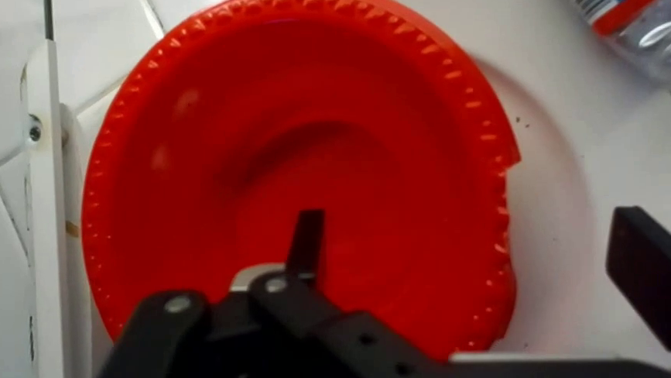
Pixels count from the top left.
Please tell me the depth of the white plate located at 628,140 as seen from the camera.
Approx. 189 mm.
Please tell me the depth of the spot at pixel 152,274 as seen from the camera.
Approx. 211 mm.
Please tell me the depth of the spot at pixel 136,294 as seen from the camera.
Approx. 204 mm.
